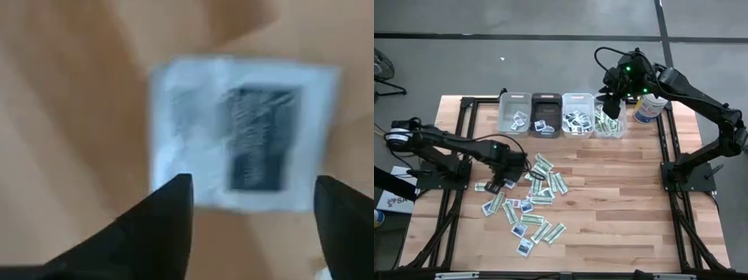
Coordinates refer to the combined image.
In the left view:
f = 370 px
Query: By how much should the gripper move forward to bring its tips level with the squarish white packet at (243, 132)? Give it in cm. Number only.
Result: 1.5
